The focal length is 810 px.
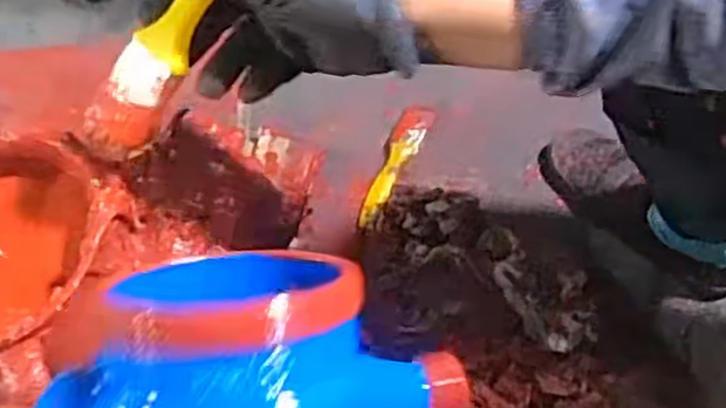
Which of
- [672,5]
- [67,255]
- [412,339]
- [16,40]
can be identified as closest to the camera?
[672,5]

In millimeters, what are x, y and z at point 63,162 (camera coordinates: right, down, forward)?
(-198, -28, 547)

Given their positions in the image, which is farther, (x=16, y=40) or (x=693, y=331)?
(x=16, y=40)

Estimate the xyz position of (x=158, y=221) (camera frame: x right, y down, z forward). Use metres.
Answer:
(-0.138, 0.011, 0.556)

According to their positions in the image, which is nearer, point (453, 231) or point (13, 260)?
point (13, 260)

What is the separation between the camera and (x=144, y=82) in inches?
18.15

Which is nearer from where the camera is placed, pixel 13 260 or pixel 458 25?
pixel 458 25

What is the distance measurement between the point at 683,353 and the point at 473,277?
0.794ft

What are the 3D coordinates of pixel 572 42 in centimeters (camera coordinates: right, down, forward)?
(11.0, -8.5, 41.9)

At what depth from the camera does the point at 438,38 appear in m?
0.434

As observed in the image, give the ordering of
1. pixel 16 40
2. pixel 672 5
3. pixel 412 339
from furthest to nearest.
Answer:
1. pixel 16 40
2. pixel 412 339
3. pixel 672 5

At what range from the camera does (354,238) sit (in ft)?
3.165

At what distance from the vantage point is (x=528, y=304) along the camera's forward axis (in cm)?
85.6

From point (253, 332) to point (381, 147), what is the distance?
793 millimetres

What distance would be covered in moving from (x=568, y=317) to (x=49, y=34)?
830 mm

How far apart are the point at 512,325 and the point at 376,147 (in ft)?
0.939

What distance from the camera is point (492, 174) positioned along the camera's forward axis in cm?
98.8

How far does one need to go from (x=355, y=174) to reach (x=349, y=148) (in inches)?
1.29

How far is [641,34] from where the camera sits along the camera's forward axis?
408 millimetres

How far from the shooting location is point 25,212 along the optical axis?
0.546 meters

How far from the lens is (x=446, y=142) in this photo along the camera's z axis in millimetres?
998

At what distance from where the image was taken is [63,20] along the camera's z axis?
1195 mm

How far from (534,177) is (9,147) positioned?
60.9 centimetres
